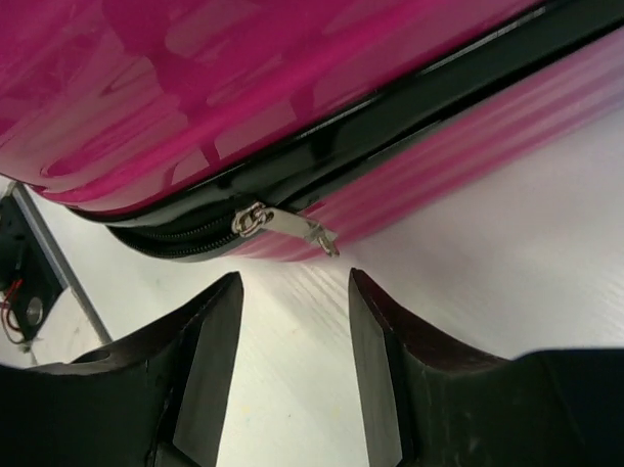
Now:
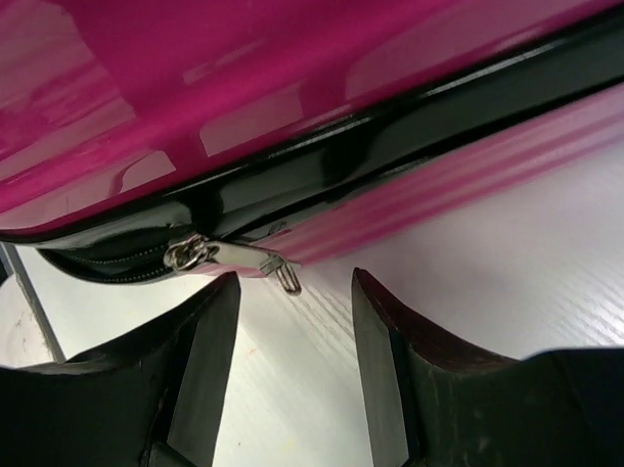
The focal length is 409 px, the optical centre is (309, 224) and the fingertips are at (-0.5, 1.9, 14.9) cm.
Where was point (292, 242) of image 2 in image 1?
[327, 215]
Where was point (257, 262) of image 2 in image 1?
[301, 231]
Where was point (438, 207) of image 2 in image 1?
[453, 183]
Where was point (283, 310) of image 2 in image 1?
[319, 288]
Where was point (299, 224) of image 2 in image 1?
[328, 197]
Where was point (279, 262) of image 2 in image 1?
[320, 231]
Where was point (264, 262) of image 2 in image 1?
[307, 231]
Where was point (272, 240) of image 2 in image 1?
[313, 212]
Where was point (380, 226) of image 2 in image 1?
[403, 201]
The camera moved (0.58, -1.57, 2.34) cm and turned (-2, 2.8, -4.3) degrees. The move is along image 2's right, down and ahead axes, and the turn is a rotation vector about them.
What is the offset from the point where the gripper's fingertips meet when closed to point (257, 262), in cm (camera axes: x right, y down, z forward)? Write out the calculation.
Same point in image 1: (301, 231)
Lens distortion: small
Corrected for the turn = (301, 231) rotated by (2, -2.8, 4.3) degrees = (281, 215)
Shift in y = 215 − 262 = -47 px
Pixels from centre = 215 − 224 = -9 px
Depth = (focal length × move down − pixels from centre × move ahead) ÷ shift = (409 × (-1.57) − (-9) × 2.34) ÷ (-47) = (-642.13 − (-21.06)) ÷ (-47) = -621.07 ÷ (-47) = 13.2 cm
Right of the camera = (x − centre x) × depth ÷ focal length = (257 − 309) × 13.2 ÷ 409 = -1.7 cm
Down from the camera = (y − centre y) × depth ÷ focal length = (262 − 224) × 13.2 ÷ 409 = 1.2 cm
Offset = (right, down, depth) − fingertips = (-1.7, 1.2, 13.2) − (-0.5, 1.9, 14.9) = (-1.2, -0.7, -1.7) cm
Between the fingers? maybe
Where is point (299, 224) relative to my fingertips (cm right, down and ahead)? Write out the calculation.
Same point in image 1: (328, 197)
Lens distortion: small
Corrected for the turn = (328, 197) rotated by (2, -2.8, 4.3) degrees = (311, 183)
Shift in y = 183 − 224 = -41 px
Pixels from centre = 183 − 224 = -41 px
Depth = (focal length × move down − pixels from centre × move ahead) ÷ shift = (409 × (-1.57) − (-41) × 2.34) ÷ (-41) = (-642.13 − (-95.94)) ÷ (-41) = -546.19 ÷ (-41) = 13.3 cm
Right of the camera = (x − centre x) × depth ÷ focal length = (299 − 309) × 13.3 ÷ 409 = -0.3 cm
Down from the camera = (y − centre y) × depth ÷ focal length = (224 − 224) × 13.3 ÷ 409 = 0.0 cm
Offset = (right, down, depth) − fingertips = (-0.3, 0.0, 13.3) − (-0.5, 1.9, 14.9) = (0.2, -1.9, -1.6) cm
Between the fingers? no
